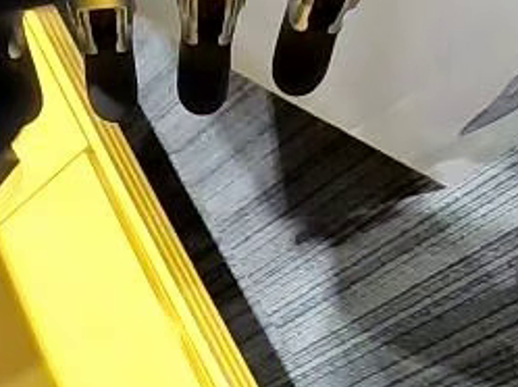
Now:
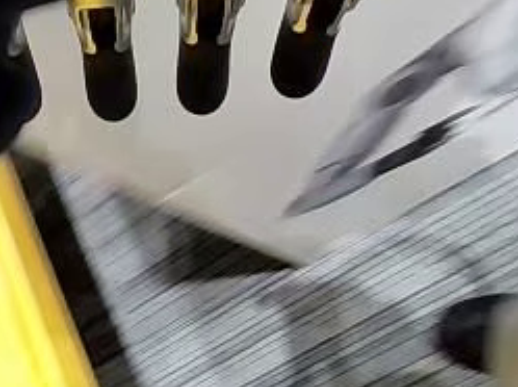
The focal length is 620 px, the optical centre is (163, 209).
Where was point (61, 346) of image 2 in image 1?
[189, 282]
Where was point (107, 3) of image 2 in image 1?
on the gripper
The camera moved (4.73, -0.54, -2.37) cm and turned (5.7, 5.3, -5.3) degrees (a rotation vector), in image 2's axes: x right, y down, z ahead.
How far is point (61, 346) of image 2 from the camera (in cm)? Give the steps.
In image 1: (189, 282)
Lens distortion: small
Without the rotation = (189, 282) rotated by (-5.7, -5.3, 5.3) degrees = (122, 345)
Parallax in x = 122 - 61 = 61 px
Pixels from centre = 122 - 163 = -41 px
Depth = (focal length * move right - pixels from centre * move ahead) / parallax = (620 * 4.73 - (-41) * (-2.37)) / 61 = (2932.6 - 97.17) / 61 = 2835.43 / 61 = 46.5 cm
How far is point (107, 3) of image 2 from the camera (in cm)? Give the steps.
In image 1: it moves with the camera, so can't triangulate
Estimated depth ~ 13.4 cm
